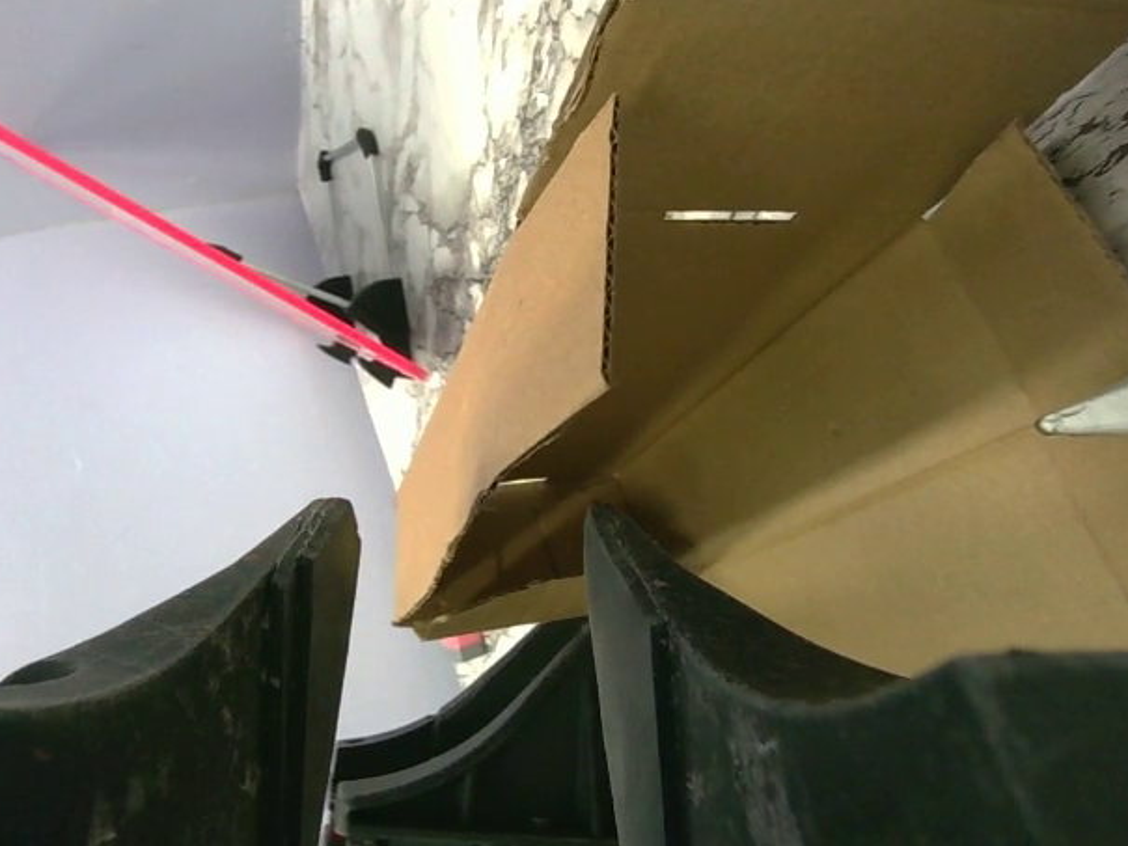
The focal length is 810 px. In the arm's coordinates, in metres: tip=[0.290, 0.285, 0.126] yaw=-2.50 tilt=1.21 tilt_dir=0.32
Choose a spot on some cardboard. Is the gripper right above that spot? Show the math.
Cardboard: at (780, 384)
Spot straight below the gripper: (918, 401)
Error right in the image: about -0.041 m
Error up in the image: about -0.017 m (measured in the arm's xy plane; from this camera angle, the point appears above the landing spot)
Image right, in the arm's axes = (cos(yaw), sin(yaw)) = (cos(-2.50), sin(-2.50)) = (-0.801, -0.598)
Image up, in the arm's axes = (-sin(yaw), cos(yaw)) = (0.598, -0.801)
Move = error right * image right + error up * image up = -0.041 * (-0.801, -0.598) + (-0.017) * (0.598, -0.801) = (0.023, 0.038) m
Goal = tip + move = (0.290, 0.285) + (0.023, 0.038) = (0.313, 0.323) m
Distance to move = sqrt(0.023^2 + 0.038^2) = 0.044 m
Lined up (within 0.02 m)? 0.044 >= 0.02, so no
